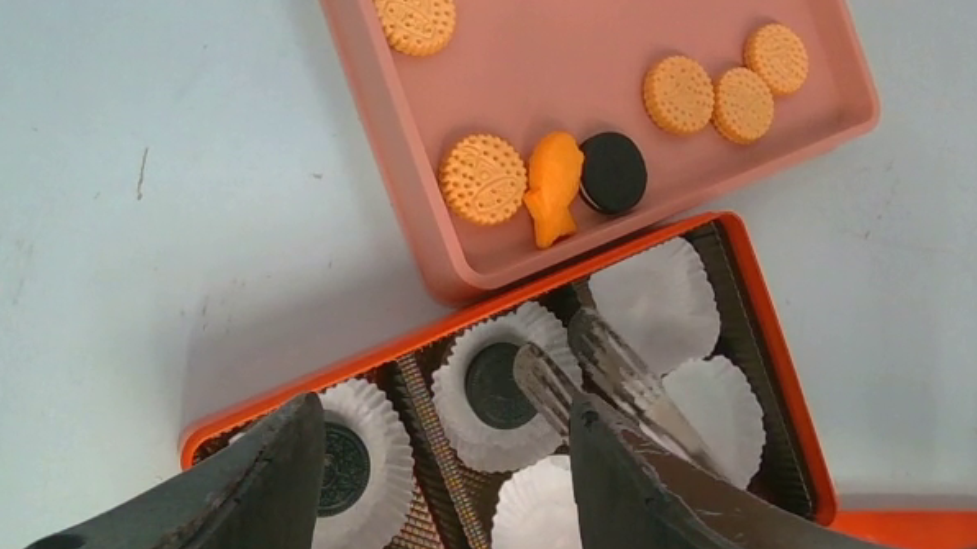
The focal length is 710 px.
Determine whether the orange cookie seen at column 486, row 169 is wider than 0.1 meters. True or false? false
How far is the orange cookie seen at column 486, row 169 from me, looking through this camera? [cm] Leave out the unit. 37.0
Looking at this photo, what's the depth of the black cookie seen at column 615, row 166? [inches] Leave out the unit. 15.8
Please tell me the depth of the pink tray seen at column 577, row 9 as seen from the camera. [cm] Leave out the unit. 41.5
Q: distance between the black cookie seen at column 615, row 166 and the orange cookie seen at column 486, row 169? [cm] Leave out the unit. 8.2
